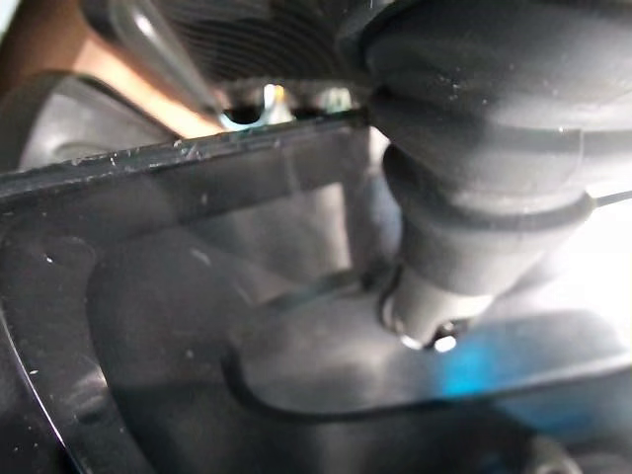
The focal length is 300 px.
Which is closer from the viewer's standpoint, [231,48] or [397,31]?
[397,31]

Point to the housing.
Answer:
(197, 297)

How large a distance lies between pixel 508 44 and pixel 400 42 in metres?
0.017

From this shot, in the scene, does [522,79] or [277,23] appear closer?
[522,79]

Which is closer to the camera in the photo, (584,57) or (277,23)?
(584,57)

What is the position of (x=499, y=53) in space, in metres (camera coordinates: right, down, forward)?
(0.026, -0.029, 0.045)

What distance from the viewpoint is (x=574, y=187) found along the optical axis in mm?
56

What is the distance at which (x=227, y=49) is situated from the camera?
0.080 meters

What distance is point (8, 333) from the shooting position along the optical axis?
0.084 metres

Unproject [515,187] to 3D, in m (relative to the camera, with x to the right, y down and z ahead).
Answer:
(0.035, -0.011, 0.055)

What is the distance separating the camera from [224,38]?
77 mm

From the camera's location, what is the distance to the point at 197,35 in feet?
0.253

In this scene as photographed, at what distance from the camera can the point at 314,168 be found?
102 millimetres

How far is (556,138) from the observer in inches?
2.03

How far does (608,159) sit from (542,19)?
0.086 ft

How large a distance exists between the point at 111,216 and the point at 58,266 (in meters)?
0.043

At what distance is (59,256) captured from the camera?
112 millimetres
